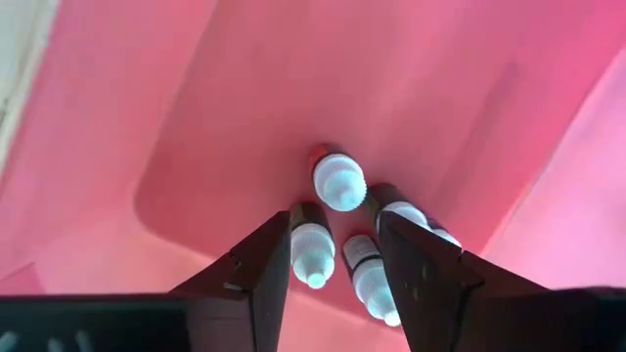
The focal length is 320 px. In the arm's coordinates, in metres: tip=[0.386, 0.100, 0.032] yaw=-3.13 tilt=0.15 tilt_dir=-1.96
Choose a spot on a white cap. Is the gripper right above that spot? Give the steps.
White cap: at (339, 185)
Where the gripper would land: (330, 198)
Offset right in the image ≈ -0.002 m
Offset up in the image ≈ 0.017 m
Image right, in the arm's axes = (cos(yaw), sin(yaw)) = (cos(-3.13), sin(-3.13)) = (-1.000, -0.012)
Image up, in the arm's axes = (-sin(yaw), cos(yaw)) = (0.012, -1.000)
Move = offset right × image right + offset up × image up = -0.002 × (-1.000, -0.012) + 0.017 × (0.012, -1.000) = (0.002, -0.017) m
Goal = tip + move = (0.386, 0.100) + (0.002, -0.017) = (0.388, 0.083) m
Length of the move = √(0.002² + (-0.017)²) = 0.017 m
Lined up (within 0.02 m)? 0.017 < 0.02, so yes
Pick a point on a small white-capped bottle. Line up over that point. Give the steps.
Small white-capped bottle: at (362, 253)
Where the gripper would land: (330, 198)
Offset right in the image ≈ 0.013 m
Offset up in the image ≈ -0.020 m
Image right, in the arm's axes = (cos(yaw), sin(yaw)) = (cos(-3.13), sin(-3.13)) = (-1.000, -0.012)
Image up, in the arm's axes = (-sin(yaw), cos(yaw)) = (0.012, -1.000)
Move = offset right × image right + offset up × image up = 0.013 × (-1.000, -0.012) + (-0.020) × (0.012, -1.000) = (-0.013, 0.020) m
Goal = tip + move = (0.386, 0.100) + (-0.013, 0.020) = (0.373, 0.120) m
Length of the move = √((-0.013)² + 0.020²) = 0.024 m
Lined up before the move (within 0.02 m)? 0.024 ≥ 0.02, so no
